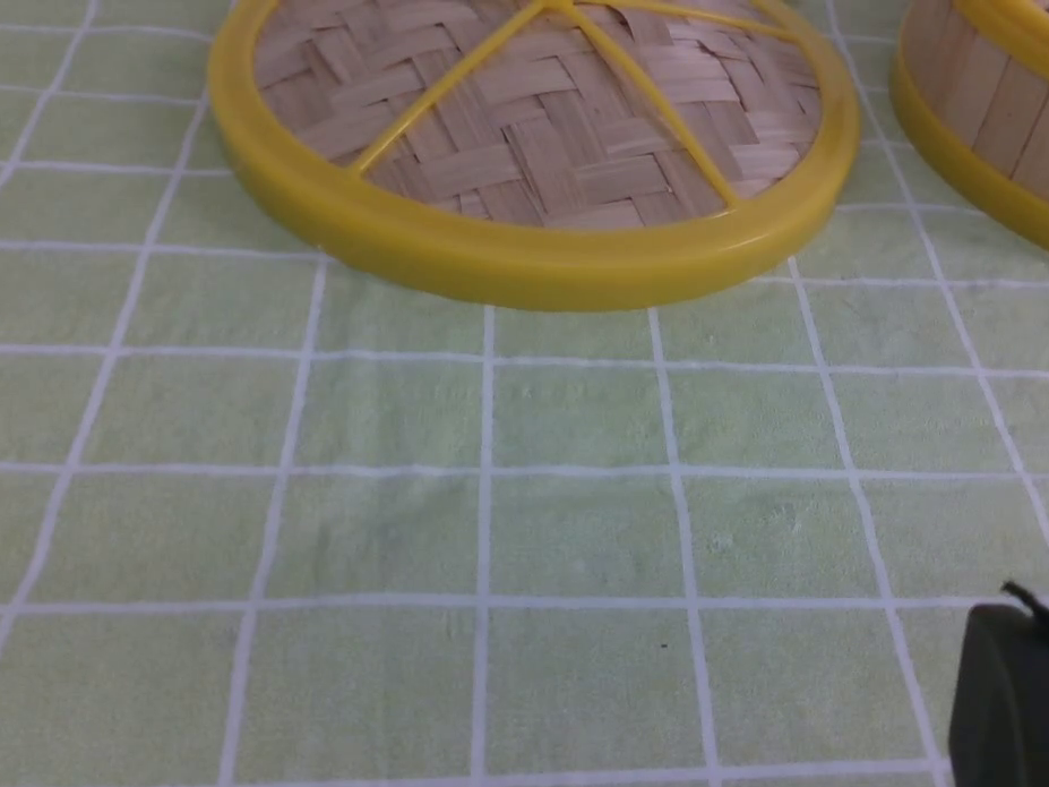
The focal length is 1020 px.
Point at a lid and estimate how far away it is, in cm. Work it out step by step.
Location: (560, 114)
Edges: (275, 114), (819, 114)
Size in pixels = 819 − 275 = 544 px
Actual size ≈ 17.6 cm
Distance = focal length × actual size ÷ size in pixels = 1020 × 17.6 ÷ 544 = 33.0 cm
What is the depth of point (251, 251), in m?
0.294
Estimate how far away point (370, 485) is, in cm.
24.6
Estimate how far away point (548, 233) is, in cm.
29.0
